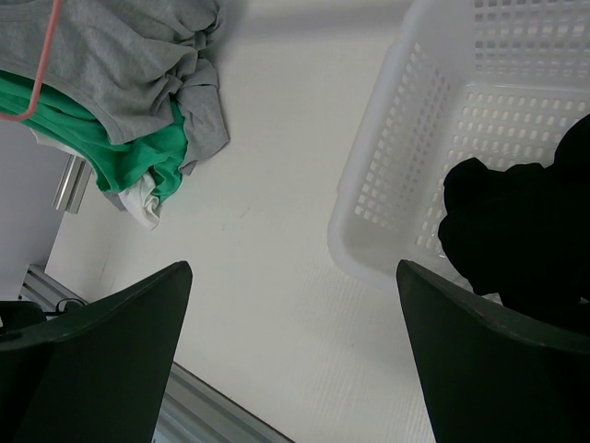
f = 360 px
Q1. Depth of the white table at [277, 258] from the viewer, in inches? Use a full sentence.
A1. The range from the camera to the white table at [277, 258] is 17.9in.

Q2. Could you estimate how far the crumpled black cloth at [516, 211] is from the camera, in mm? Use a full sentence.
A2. The crumpled black cloth at [516, 211] appears at a camera distance of 256mm.

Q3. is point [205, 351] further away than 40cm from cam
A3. Yes

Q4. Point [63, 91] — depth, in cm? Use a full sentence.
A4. The range from the camera to point [63, 91] is 42.0cm.

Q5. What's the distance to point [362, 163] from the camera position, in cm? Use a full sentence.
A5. Seen from the camera, point [362, 163] lies at a depth of 30.6cm.

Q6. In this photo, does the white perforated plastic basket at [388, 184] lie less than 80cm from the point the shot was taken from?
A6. Yes

